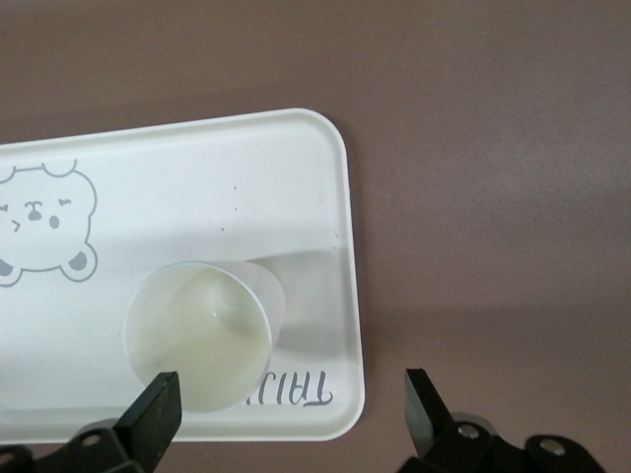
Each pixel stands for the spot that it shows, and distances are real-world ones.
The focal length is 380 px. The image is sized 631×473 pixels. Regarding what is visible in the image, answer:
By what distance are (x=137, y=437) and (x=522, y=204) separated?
0.789 ft

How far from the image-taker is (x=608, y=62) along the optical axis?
0.232 metres

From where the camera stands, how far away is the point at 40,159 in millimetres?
279

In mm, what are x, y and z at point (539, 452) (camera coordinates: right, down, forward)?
(55, 53, 93)

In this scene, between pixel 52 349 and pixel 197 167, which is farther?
pixel 52 349

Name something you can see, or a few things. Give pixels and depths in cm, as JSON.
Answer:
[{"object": "cream bear tray", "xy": [245, 177], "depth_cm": 26.1}]

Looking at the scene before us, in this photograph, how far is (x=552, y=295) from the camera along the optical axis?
9.62 inches

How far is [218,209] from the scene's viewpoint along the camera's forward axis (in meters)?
0.266

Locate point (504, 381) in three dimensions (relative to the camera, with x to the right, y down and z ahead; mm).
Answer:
(124, 95, 251)

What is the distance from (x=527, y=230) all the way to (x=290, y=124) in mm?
169

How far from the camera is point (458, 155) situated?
0.246 meters

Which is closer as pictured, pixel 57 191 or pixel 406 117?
pixel 406 117

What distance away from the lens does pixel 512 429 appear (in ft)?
0.827

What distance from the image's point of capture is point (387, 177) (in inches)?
9.94

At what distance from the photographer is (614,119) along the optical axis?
0.767ft

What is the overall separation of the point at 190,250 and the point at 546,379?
25.5 cm

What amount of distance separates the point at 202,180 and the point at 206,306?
3.44 inches

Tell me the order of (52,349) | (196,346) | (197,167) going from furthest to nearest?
(52,349) → (197,167) → (196,346)
